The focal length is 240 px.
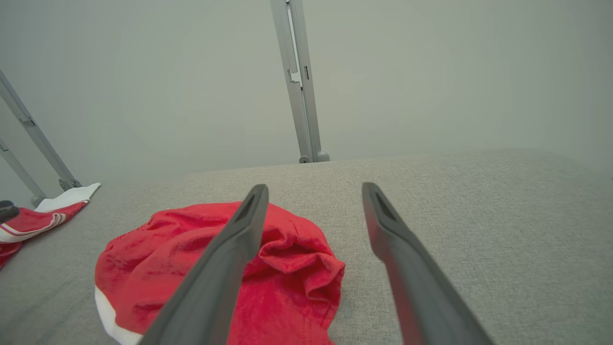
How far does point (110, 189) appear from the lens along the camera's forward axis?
0.49 m

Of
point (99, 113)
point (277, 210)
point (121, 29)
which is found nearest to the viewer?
point (277, 210)

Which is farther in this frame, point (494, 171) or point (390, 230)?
point (494, 171)

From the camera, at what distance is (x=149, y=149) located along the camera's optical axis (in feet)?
2.72

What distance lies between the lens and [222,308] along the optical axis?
0.06 m

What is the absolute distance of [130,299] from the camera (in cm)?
20.5

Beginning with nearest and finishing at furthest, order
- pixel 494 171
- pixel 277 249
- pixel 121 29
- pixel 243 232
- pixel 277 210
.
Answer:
pixel 243 232, pixel 277 249, pixel 277 210, pixel 494 171, pixel 121 29

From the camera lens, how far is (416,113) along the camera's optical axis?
0.67 m

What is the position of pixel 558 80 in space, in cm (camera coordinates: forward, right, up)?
(57.2, 63.8, 23.4)

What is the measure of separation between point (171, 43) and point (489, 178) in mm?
792

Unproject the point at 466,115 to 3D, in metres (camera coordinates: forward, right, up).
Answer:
(0.650, 0.443, 0.157)

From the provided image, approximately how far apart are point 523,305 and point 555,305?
2.5 centimetres

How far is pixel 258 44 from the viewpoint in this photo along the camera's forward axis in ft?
2.02

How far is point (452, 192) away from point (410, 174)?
0.219 feet

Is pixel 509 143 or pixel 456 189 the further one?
pixel 509 143

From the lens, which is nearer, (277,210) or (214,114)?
(277,210)

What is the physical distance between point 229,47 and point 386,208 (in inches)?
26.87

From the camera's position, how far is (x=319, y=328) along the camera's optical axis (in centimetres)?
17.4

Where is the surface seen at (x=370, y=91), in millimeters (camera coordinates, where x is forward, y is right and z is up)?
(652, 177, 223)

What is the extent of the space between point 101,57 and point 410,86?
902mm

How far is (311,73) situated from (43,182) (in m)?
1.11

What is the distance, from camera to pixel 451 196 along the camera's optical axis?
306 millimetres

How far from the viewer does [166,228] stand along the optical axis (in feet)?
0.81
